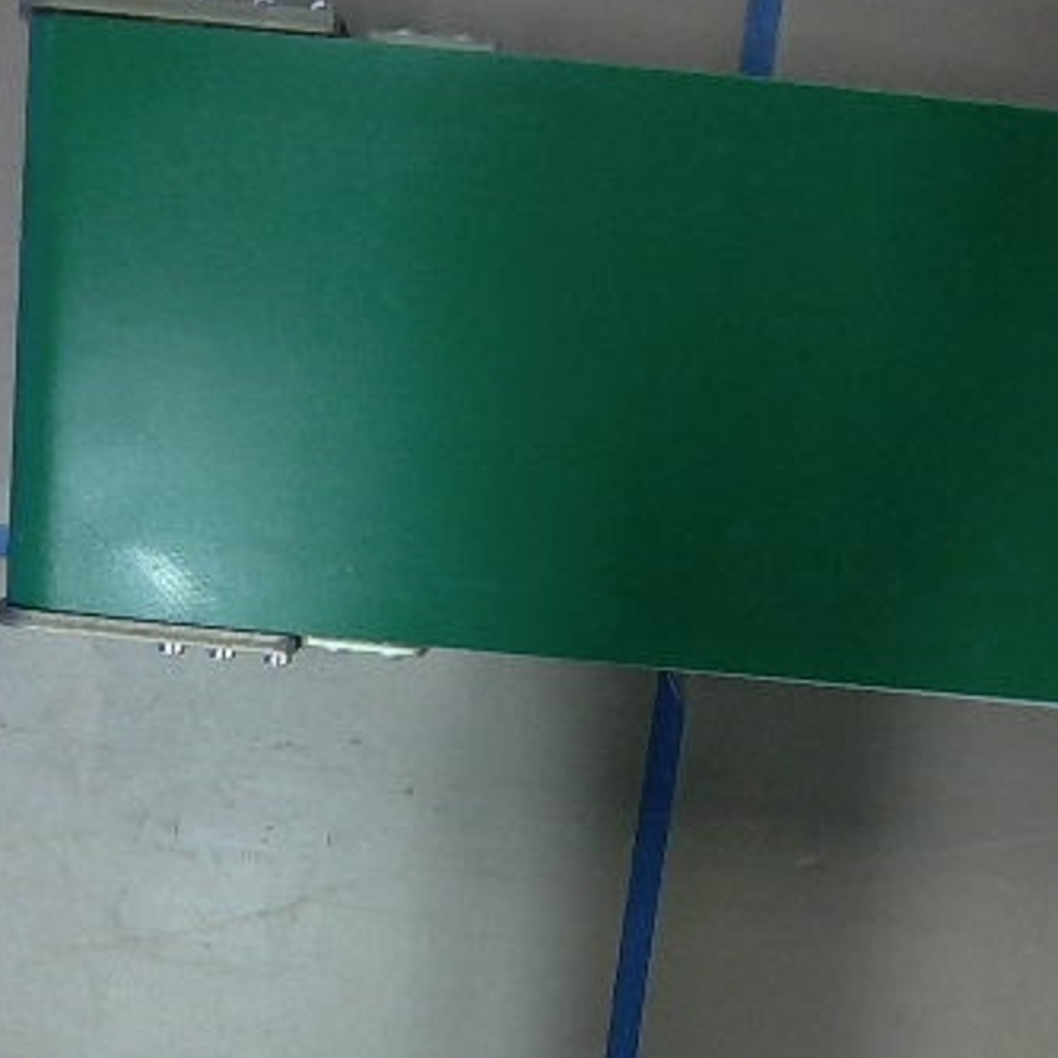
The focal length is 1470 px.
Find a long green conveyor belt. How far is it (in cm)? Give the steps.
Position in the image: (430, 347)
Opposite edges: (741, 672), (795, 87)
Span in pixels = sqrt((795 - 741)**2 + (672 - 87)**2) = 587 px
Actual span ~ 14.8 cm
Distance from the camera = focal length * actual span / span in pixels = 1470 * 14.8 / 587 = 37.1 cm
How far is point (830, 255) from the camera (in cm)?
37.5
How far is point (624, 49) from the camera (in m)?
0.431
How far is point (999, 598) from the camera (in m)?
0.386
